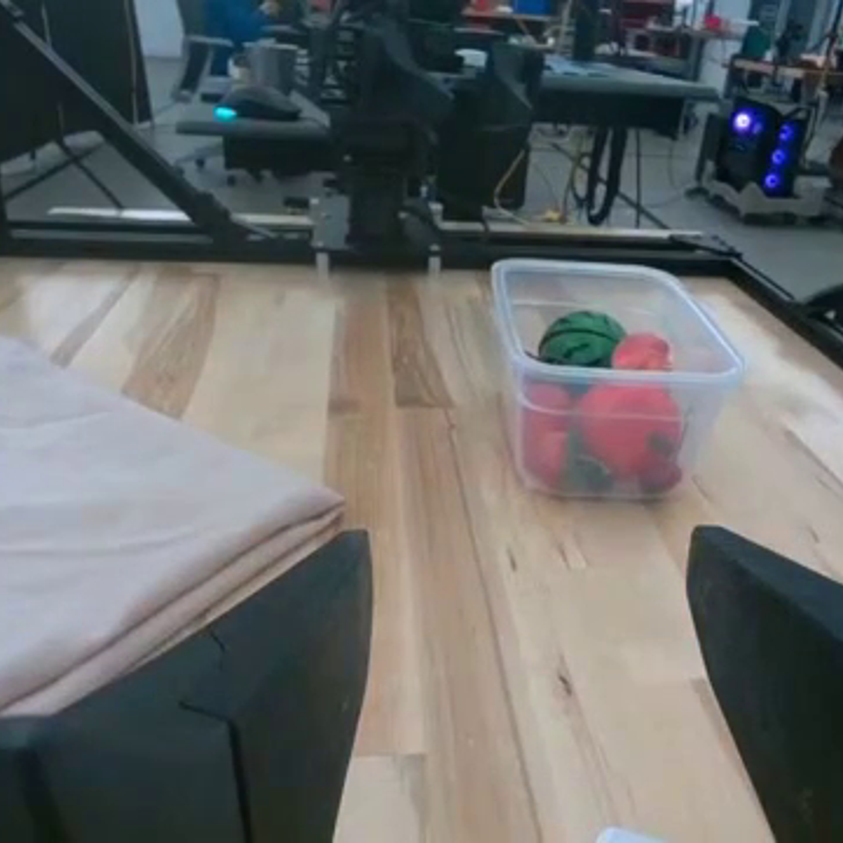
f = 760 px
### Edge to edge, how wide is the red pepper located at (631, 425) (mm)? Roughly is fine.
It measures about 51 mm.

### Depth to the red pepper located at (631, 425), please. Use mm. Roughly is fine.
Maybe 388 mm.

